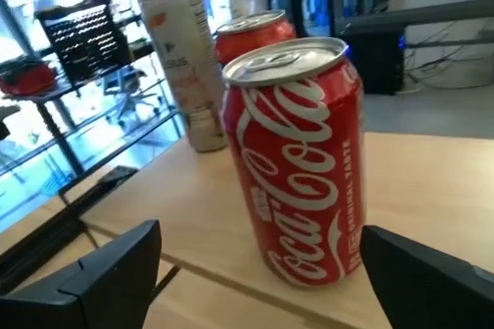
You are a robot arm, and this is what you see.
Operator: Compared with the Fanta can at (x=252, y=28), does the Coca-Cola can at (x=297, y=159) have more room between it and the photo's top edge?
Robot: yes
Operator: A time-of-flight sensor at the camera times light round trips. Which gives the shorter round trip: the Coca-Cola can at (x=297, y=159) or the Fanta can at (x=252, y=28)?
Robot: the Coca-Cola can
